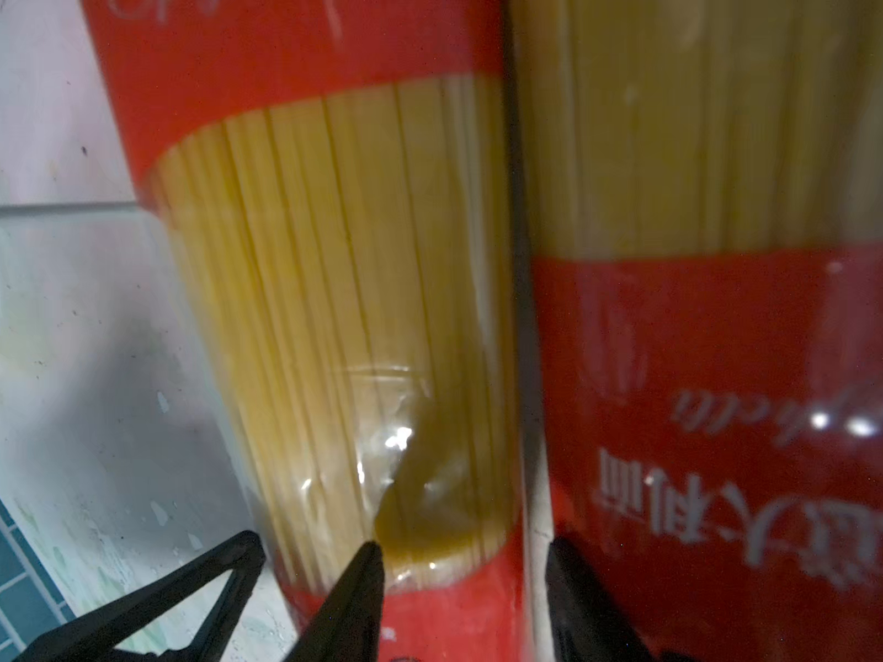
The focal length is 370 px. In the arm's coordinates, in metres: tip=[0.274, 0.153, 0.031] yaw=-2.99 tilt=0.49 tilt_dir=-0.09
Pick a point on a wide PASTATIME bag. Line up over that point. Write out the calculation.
Wide PASTATIME bag: at (312, 129)
Where the gripper would land: (455, 552)
Gap right in the image ≈ -0.024 m
Gap up in the image ≈ 0.090 m
Image right, in the arm's axes = (cos(yaw), sin(yaw)) = (cos(-2.99), sin(-2.99)) = (-0.989, -0.151)
Image up, in the arm's axes = (-sin(yaw), cos(yaw)) = (0.151, -0.989)
Move = gap right * image right + gap up * image up = -0.024 * (-0.989, -0.151) + 0.090 * (0.151, -0.989) = (0.037, -0.085) m
New position = tip + move = (0.274, 0.153) + (0.037, -0.085) = (0.311, 0.068) m
Length of the move = sqrt(0.037^2 + (-0.085)^2) = 0.093 m
Lined up to begin with (within 0.02 m)? 0.093 >= 0.02, so no
